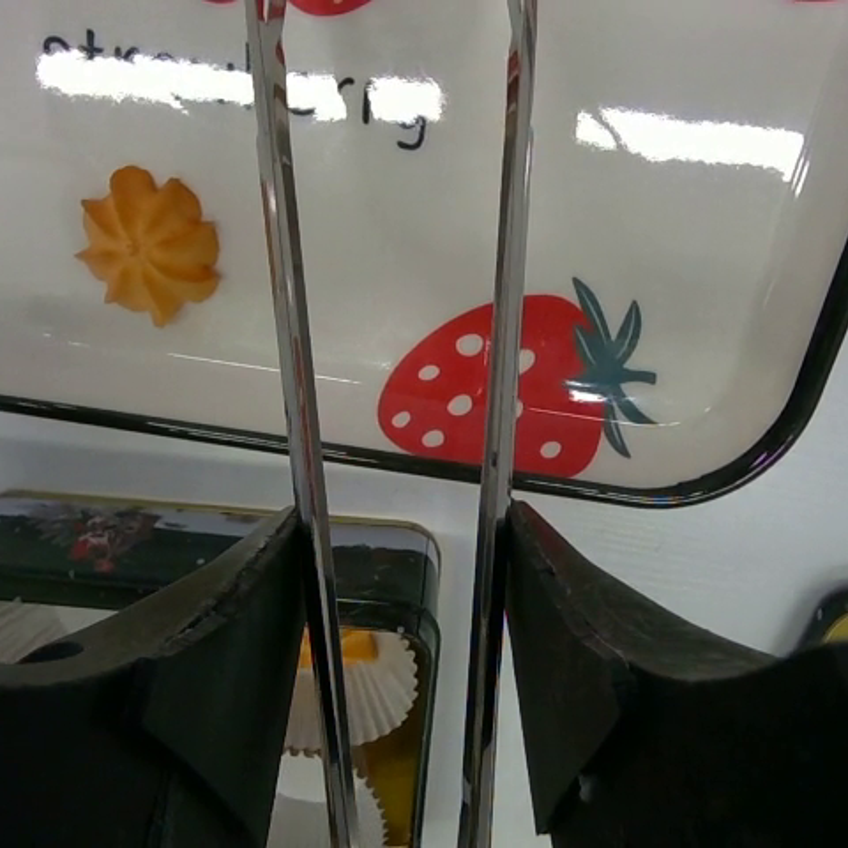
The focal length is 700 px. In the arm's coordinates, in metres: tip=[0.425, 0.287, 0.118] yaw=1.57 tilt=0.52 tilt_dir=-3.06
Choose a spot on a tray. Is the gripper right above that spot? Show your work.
Tray: at (728, 142)
Where the gripper would land: (427, 404)
Error right in the image ≈ 0.084 m
Error up in the image ≈ 0.076 m
Image right, in the arm's axes = (cos(yaw), sin(yaw)) = (cos(1.57), sin(1.57)) = (0.001, 1.000)
Image up, in the arm's axes = (-sin(yaw), cos(yaw)) = (-1.000, 0.001)
Move = error right × image right + error up × image up = 0.084 × (0.001, 1.000) + 0.076 × (-1.000, 0.001) = (-0.076, 0.084) m
New position = tip + move = (0.425, 0.287) + (-0.076, 0.084) = (0.349, 0.371) m
Length of the move = √((-0.076)² + 0.084²) = 0.113 m
Lined up (within 0.02 m)? 0.113 ≥ 0.02, so no
